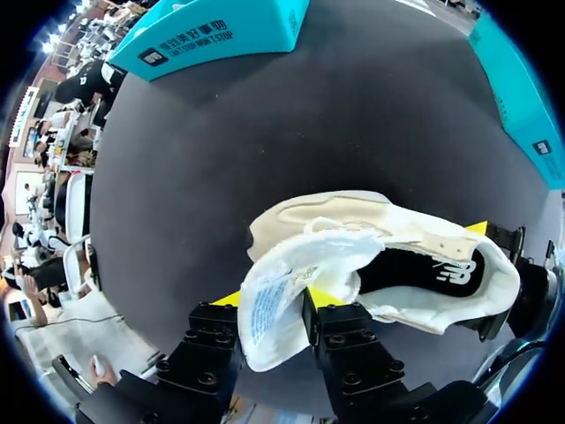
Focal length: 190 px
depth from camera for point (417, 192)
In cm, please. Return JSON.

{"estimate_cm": 17.5}

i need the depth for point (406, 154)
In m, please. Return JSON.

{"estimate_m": 0.176}

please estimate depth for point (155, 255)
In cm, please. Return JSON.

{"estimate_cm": 27.1}

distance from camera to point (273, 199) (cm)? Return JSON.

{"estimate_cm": 21.6}

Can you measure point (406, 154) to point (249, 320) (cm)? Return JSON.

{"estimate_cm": 22.7}

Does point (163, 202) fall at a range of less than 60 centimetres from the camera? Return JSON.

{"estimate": true}

